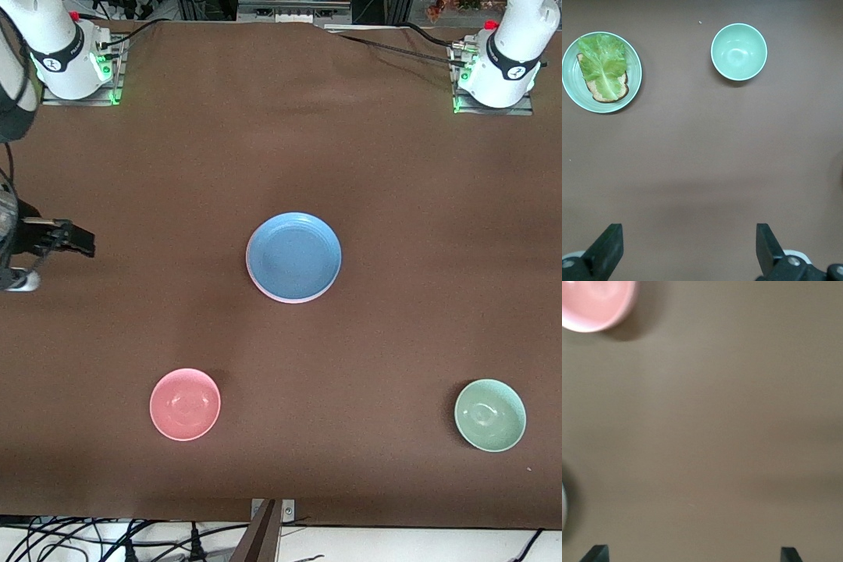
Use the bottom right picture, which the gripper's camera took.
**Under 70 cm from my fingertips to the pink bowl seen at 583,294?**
yes

